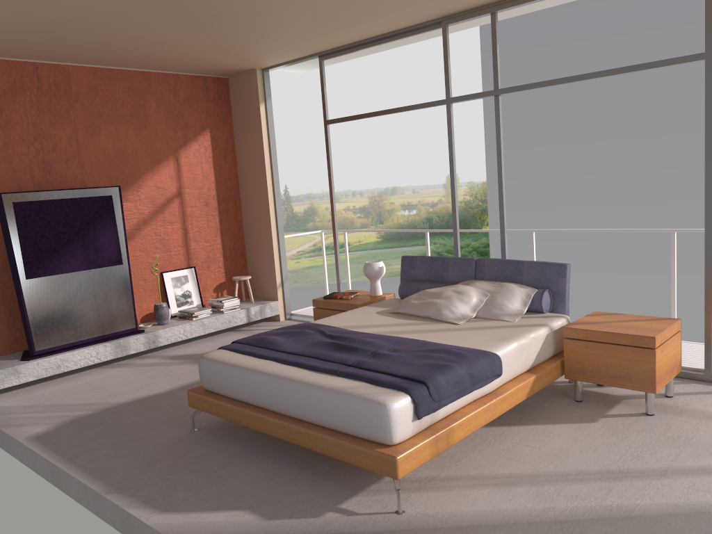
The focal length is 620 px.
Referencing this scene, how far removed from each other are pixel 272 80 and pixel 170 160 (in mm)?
17564

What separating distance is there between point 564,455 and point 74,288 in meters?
4.82

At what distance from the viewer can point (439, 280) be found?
568cm

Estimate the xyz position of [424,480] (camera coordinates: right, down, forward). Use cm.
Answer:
(39, 121, 351)

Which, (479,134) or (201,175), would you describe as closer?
(201,175)

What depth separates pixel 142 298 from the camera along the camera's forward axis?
7.17 metres

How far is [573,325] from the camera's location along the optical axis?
14.5 feet

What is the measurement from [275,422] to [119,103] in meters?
4.67

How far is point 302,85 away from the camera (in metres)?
24.0

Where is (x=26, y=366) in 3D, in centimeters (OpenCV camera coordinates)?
(-306, 92, 573)

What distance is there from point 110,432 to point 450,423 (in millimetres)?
2614

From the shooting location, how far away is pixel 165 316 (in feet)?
22.7

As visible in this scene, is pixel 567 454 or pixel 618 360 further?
pixel 618 360

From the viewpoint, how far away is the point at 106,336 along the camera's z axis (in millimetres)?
6371

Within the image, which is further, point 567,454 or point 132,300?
point 132,300

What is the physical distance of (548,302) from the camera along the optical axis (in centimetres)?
486

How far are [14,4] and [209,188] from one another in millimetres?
3486

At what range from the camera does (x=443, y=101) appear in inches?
234

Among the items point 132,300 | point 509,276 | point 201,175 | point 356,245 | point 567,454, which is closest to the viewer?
point 567,454

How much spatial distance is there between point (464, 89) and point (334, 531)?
23.8 m

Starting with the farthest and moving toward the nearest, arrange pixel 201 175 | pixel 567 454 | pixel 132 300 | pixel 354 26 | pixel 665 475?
1. pixel 201 175
2. pixel 132 300
3. pixel 354 26
4. pixel 567 454
5. pixel 665 475

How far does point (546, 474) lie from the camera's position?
11.4 feet

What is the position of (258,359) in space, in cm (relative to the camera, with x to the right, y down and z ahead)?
(-66, 63, 419)
